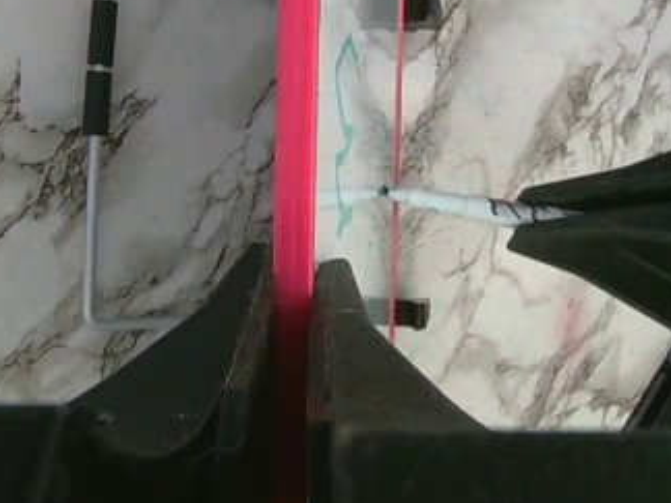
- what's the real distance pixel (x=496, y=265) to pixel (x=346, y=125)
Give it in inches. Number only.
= 5.4
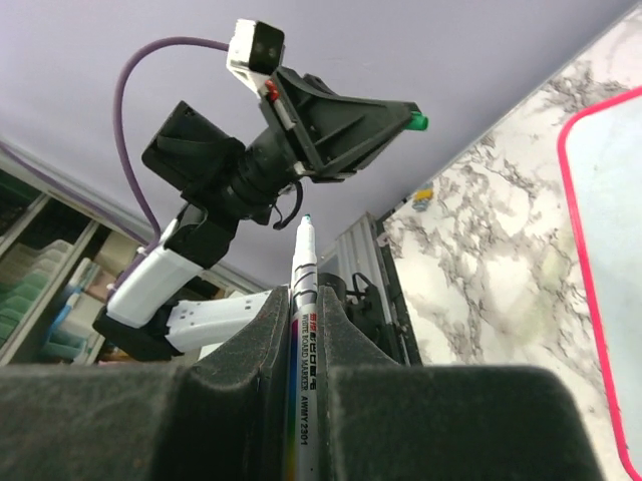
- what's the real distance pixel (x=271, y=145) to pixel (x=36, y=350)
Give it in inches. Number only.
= 82.2
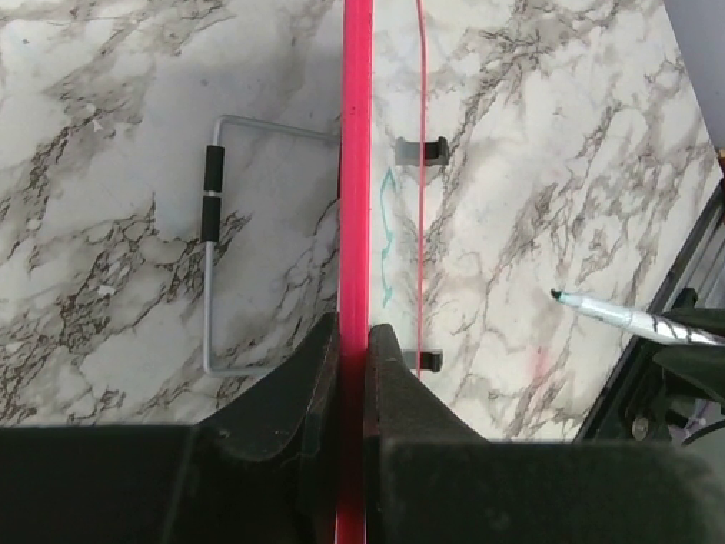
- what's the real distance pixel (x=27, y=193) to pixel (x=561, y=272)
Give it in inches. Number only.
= 17.1
